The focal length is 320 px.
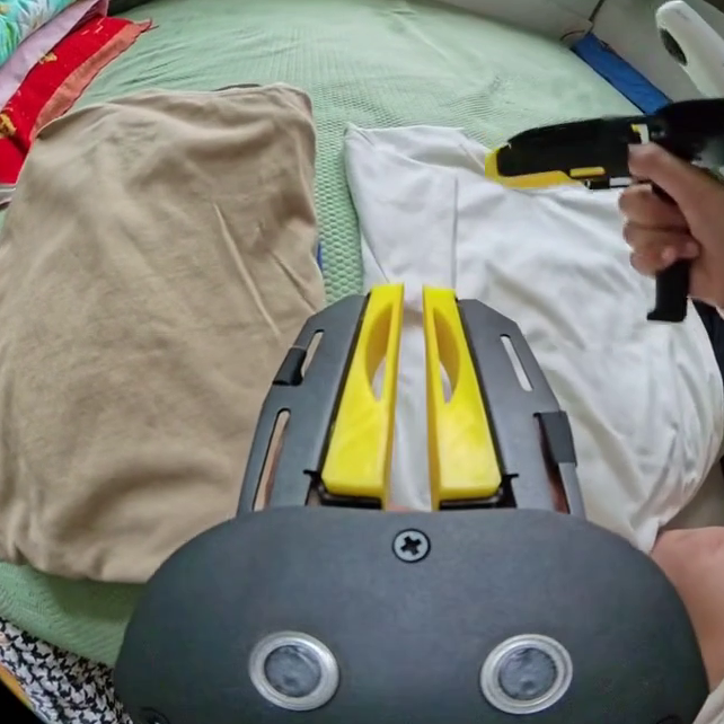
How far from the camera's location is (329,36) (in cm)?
48.5

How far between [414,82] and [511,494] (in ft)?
2.180

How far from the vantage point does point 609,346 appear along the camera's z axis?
309 millimetres

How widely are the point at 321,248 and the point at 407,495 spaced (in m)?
0.237

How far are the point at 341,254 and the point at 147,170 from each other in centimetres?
19.2

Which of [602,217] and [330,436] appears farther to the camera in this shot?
[602,217]

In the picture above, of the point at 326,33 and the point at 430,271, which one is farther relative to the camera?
the point at 326,33

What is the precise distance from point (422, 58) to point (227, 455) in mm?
823

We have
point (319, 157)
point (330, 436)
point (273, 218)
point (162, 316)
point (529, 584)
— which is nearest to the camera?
point (529, 584)

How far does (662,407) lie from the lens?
0.281 metres

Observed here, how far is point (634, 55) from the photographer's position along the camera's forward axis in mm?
635

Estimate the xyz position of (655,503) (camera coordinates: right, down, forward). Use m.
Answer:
(0.344, 0.197, 0.266)

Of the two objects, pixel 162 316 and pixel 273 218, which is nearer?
pixel 162 316

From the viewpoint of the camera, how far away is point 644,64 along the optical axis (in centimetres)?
61.8

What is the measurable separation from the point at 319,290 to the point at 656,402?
41.0cm

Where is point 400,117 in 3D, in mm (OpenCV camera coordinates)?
(46, -365, 387)

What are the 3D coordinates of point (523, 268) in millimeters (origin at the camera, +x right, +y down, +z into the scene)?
(186, -104, 323)

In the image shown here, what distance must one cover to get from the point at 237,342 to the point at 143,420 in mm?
80

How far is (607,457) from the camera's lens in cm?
26.4

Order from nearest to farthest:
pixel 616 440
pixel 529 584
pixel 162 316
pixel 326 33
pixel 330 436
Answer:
pixel 529 584 < pixel 330 436 < pixel 162 316 < pixel 616 440 < pixel 326 33

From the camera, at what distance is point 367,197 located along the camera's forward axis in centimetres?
31.2

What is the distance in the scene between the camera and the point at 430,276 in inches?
11.86

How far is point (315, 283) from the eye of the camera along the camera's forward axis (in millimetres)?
230
